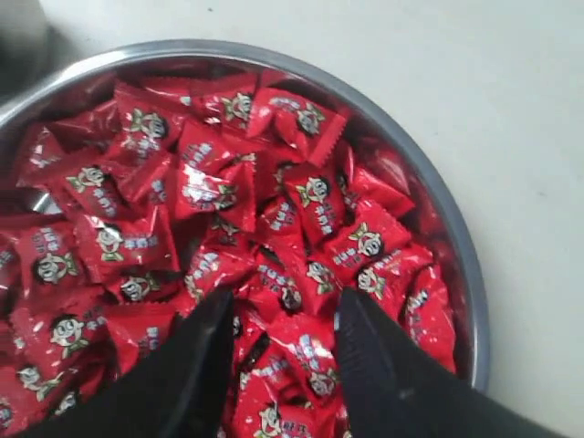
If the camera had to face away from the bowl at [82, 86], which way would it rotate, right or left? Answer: right
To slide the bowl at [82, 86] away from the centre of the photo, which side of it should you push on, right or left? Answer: right
